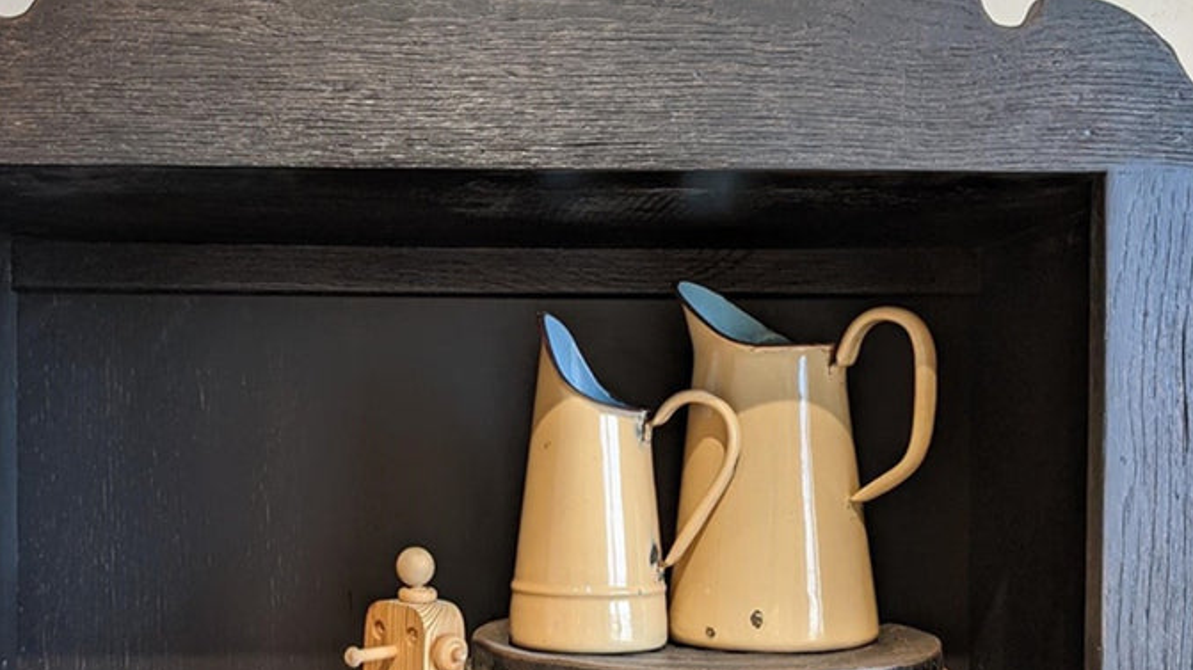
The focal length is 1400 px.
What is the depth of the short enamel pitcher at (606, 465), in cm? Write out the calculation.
Edge pixels: (553, 316), (517, 647)
True span: about 20.2 cm
Apparent span = sqrt((553 - 517)^2 + (647 - 316)^2) = 333 px
Depth = focal length * true span / apparent span = 1400 * 20.2 / 333 = 84.9 cm
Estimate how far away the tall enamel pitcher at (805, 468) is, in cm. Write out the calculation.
Edge pixels: (713, 289), (713, 649)
True span: about 22.4 cm
Apparent span = 649 - 289 = 360 px
Depth = focal length * true span / apparent span = 1400 * 22.4 / 360 = 87.1 cm
